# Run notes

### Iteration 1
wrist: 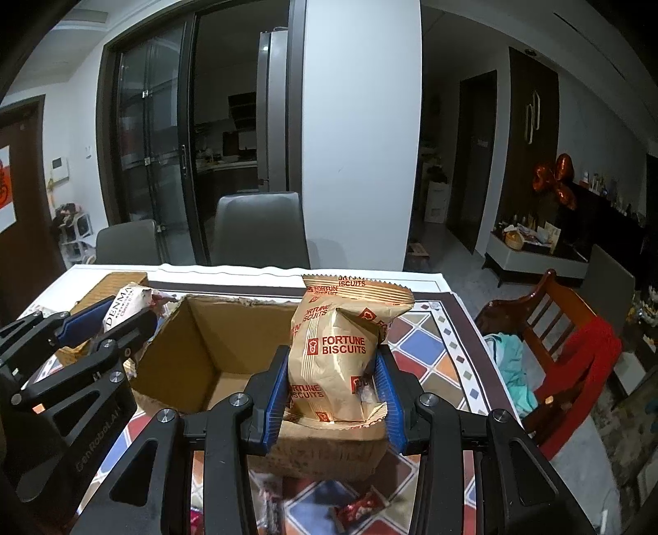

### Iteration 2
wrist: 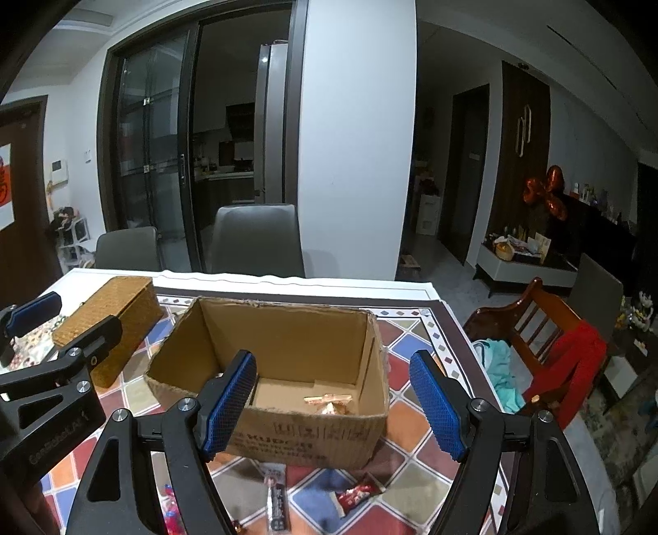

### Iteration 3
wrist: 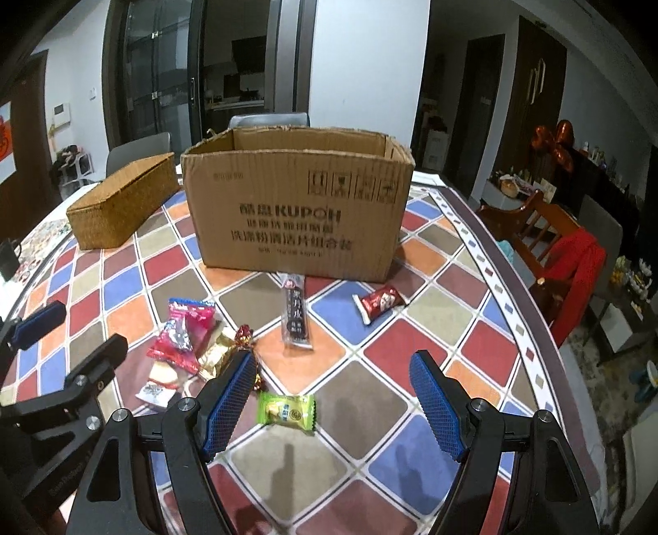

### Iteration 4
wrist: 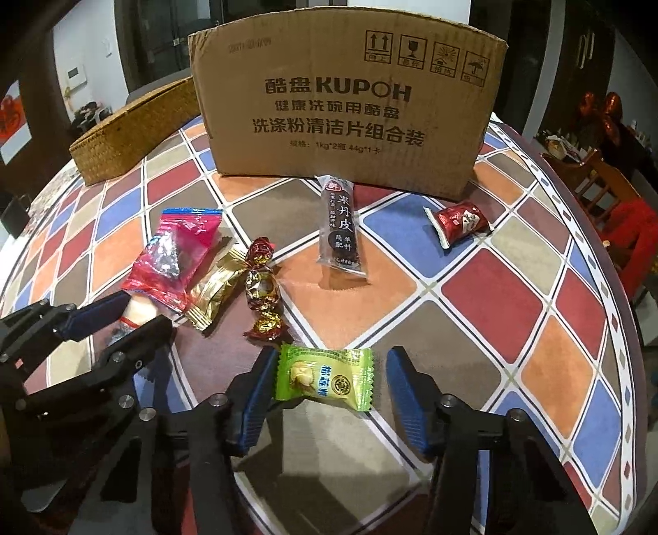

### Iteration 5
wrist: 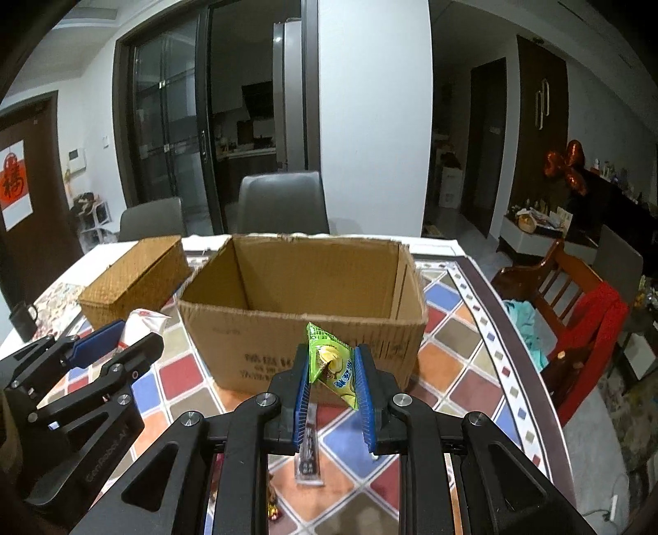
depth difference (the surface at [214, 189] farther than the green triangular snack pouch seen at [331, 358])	1.371 m
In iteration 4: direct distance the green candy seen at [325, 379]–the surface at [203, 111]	0.222 m
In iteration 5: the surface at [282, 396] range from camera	0.078 m
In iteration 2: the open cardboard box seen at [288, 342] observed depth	0.329 m
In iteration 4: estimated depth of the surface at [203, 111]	0.158 m
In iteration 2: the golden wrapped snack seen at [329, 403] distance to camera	0.302 m
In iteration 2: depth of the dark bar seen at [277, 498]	0.202 m
